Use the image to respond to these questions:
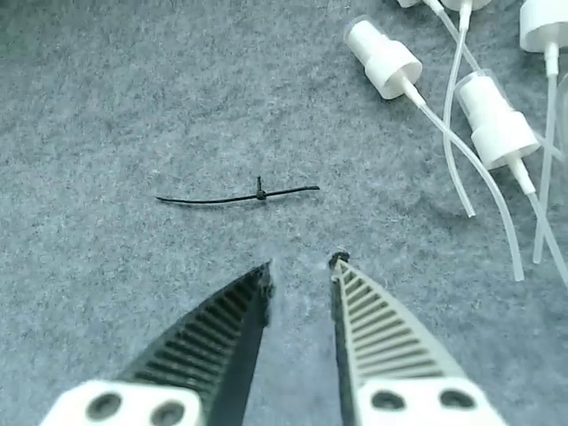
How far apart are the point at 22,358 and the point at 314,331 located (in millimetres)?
225

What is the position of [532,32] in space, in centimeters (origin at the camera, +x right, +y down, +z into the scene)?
(10.6, -7.7, 17.1)

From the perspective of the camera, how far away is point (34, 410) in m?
0.283

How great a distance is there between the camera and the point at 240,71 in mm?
243

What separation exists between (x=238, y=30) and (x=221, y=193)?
101mm

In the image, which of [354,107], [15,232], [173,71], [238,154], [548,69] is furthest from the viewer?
[15,232]

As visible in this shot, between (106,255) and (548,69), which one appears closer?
(548,69)

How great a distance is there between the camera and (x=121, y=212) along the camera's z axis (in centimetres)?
26.9

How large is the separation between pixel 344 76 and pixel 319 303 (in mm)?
122

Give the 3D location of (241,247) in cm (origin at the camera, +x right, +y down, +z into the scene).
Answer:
(-2.4, 2.0, 23.3)

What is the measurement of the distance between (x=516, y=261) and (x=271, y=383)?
5.39 inches

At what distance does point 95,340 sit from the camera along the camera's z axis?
0.268 metres

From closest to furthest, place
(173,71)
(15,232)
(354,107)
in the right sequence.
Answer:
(354,107) < (173,71) < (15,232)

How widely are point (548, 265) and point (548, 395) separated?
0.056 metres

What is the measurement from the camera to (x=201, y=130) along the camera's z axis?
25.1 cm

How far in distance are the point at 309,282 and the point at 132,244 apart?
0.404 feet

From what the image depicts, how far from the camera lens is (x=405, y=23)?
208mm

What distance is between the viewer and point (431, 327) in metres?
0.191

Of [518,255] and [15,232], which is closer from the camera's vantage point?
[518,255]

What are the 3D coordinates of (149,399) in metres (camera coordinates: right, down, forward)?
(-0.025, 0.035, 0.075)

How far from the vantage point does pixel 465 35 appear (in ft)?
0.639

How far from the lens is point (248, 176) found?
0.772ft

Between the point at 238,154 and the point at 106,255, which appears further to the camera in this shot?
the point at 106,255
